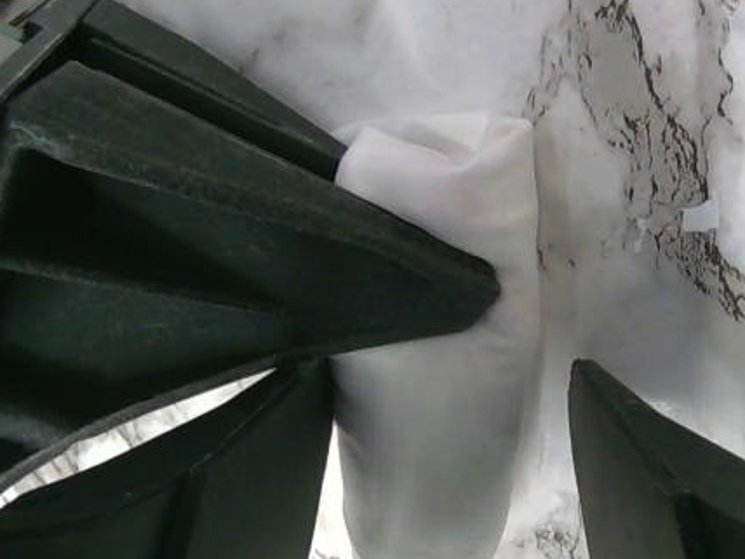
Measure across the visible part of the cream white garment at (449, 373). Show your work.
Actual span ≈ 4.1 cm
Opposite edges: (335, 373), (533, 373)
Span in the image = 533 − 335 = 198 px
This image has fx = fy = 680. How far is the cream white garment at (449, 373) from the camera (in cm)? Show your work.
Distance from the camera = focal length × actual span / span in the image = 680 × 4.1 / 198 = 14.1 cm
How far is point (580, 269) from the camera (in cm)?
14.3
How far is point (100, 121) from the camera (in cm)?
9.1
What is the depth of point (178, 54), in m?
0.122
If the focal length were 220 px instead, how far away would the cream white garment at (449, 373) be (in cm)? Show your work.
Distance from the camera = focal length × actual span / span in the image = 220 × 4.1 / 198 = 4.6 cm
